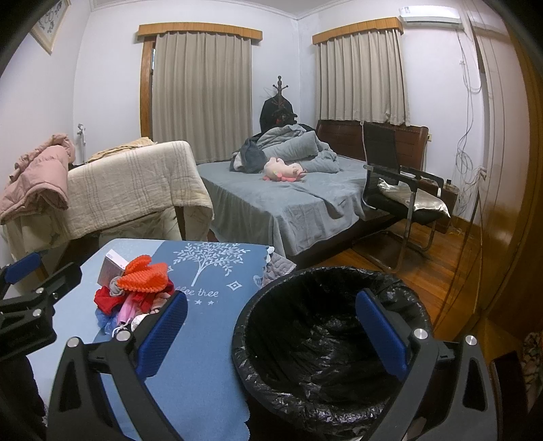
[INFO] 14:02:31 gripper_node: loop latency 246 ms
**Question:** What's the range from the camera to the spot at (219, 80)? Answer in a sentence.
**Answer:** It's roughly 2.29m from the lens.

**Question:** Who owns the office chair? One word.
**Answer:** Unknown

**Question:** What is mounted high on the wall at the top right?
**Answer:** An air conditioner

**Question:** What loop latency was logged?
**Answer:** The logged loop latency was 246 ms.

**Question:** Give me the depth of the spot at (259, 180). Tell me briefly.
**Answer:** About 1.41m from the camera.

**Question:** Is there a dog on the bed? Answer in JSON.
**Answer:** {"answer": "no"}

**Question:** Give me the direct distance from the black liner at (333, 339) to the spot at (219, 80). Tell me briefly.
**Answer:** Close to 3.13m.

